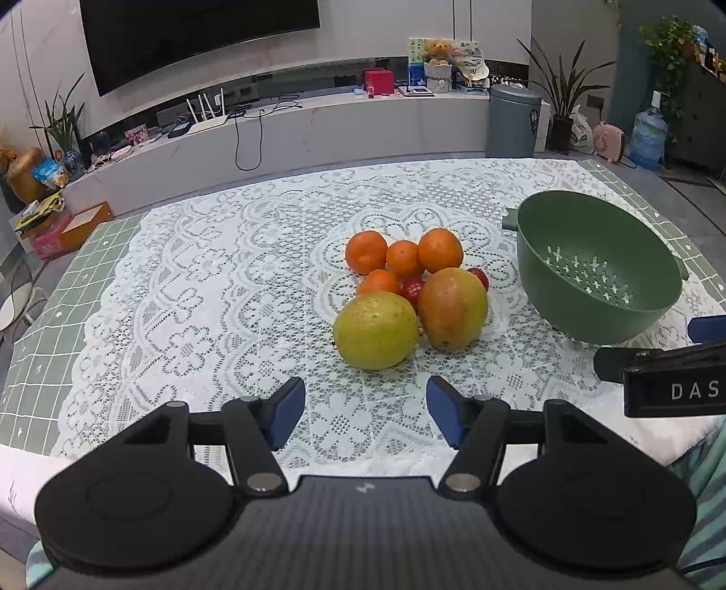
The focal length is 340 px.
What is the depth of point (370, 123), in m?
1.429
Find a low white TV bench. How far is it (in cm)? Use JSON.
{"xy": [291, 132], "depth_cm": 139.9}
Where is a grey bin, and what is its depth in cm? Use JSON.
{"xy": [513, 120], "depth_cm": 126.4}
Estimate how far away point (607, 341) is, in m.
0.241
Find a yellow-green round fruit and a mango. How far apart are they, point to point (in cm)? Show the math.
Yellow-green round fruit: at (375, 329), depth: about 25.2 cm
Mango: at (453, 307), depth: about 26.6 cm
Gap across the image: about 6.5 cm
Depth gap = 26.6 - 25.2 = 1.4 cm
Distance = sqrt(gap across the image^2 + depth gap^2) = sqrt(6.5^2 + 1.4^2) = 6.6 cm
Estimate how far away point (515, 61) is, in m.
1.431
